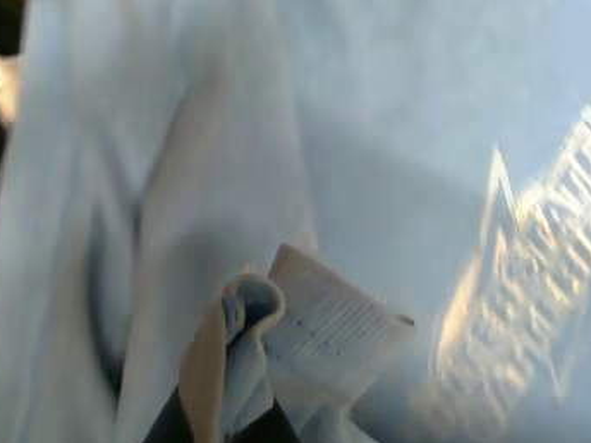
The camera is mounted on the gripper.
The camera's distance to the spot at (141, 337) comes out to 7.1in.
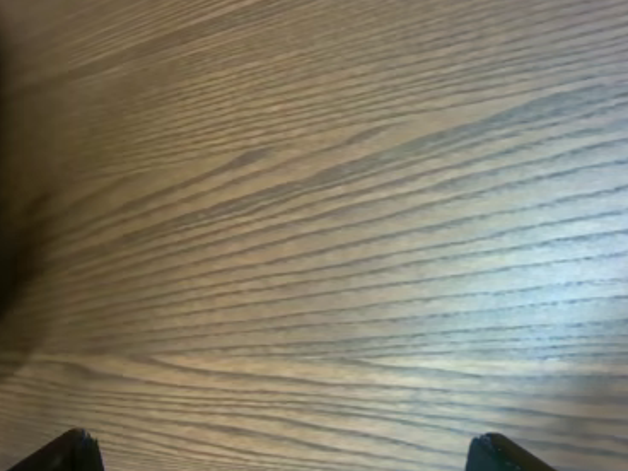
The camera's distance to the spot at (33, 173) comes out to 16.1in.
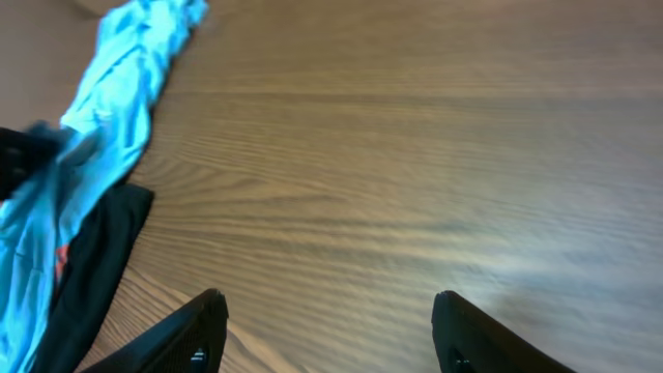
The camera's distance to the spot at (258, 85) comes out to 14.1in.
